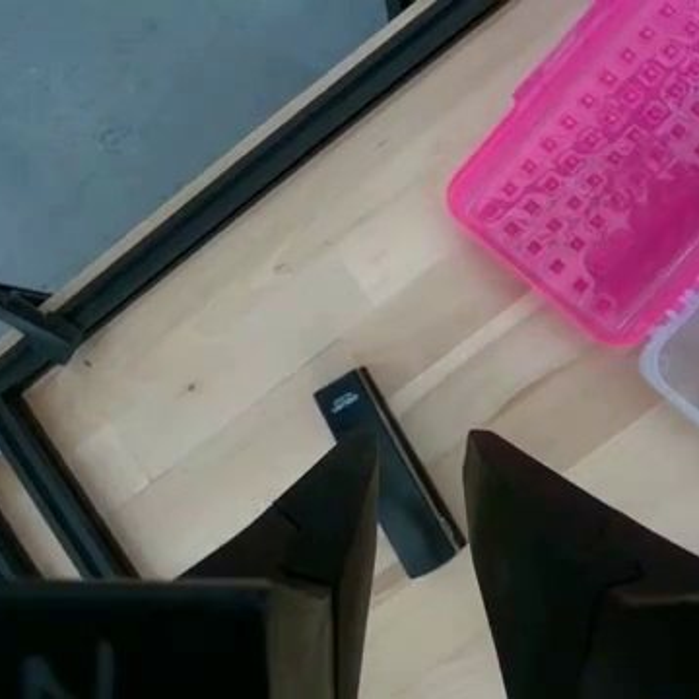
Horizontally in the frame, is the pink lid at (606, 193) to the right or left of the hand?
Right
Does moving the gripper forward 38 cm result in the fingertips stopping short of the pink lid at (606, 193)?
No
